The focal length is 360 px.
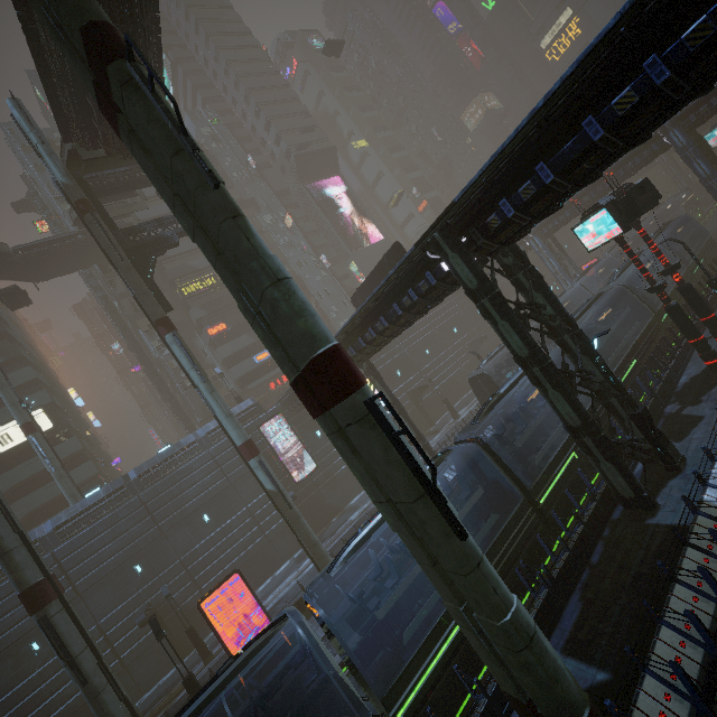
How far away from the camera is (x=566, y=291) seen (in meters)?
34.0

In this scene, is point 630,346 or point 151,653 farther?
point 151,653

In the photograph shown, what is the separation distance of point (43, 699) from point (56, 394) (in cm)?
3010

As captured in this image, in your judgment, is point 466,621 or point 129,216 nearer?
point 466,621

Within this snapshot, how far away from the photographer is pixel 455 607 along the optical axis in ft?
27.5

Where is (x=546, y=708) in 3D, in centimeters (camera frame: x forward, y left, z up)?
(744, -390, -727)

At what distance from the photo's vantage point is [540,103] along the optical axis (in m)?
8.26

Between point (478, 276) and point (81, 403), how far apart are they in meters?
59.0

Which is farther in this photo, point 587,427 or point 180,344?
point 180,344

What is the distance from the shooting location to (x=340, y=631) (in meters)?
17.9

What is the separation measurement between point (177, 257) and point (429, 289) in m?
42.8

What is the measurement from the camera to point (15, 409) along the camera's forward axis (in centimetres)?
2942

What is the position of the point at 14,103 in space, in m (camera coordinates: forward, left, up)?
(22.34, 21.47, 15.89)

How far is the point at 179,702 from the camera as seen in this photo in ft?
68.3

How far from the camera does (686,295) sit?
17.5 m

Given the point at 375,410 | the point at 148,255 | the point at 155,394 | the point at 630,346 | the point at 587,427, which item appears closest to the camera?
the point at 375,410

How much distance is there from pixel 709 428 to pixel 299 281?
5191cm

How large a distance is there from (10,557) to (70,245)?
3377 cm

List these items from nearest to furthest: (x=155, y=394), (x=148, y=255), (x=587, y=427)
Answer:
(x=587, y=427) → (x=148, y=255) → (x=155, y=394)

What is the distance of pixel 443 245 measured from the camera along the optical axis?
42.5 feet

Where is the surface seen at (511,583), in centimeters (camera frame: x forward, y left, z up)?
(1216, -519, -762)

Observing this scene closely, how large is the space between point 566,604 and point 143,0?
28.4 m

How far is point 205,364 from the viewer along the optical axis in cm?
4581
